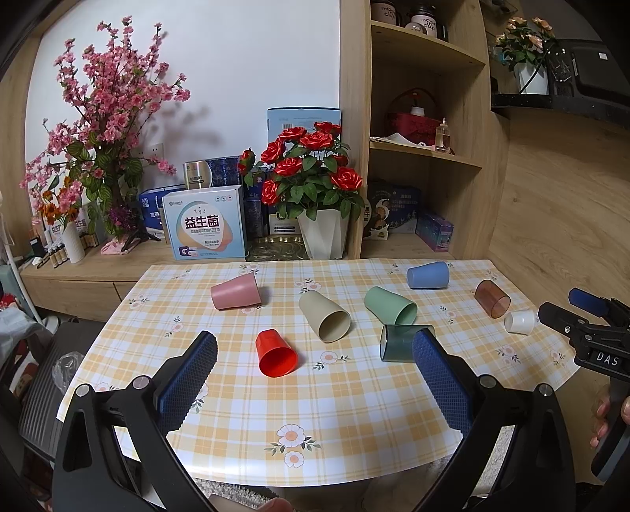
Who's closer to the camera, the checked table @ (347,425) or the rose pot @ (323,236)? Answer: The checked table.
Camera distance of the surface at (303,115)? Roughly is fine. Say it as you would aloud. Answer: Thirty inches.
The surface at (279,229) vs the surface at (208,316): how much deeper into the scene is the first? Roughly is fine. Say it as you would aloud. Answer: Eighteen inches.
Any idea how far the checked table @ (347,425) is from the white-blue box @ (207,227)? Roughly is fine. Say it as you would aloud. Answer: Twenty-seven inches.
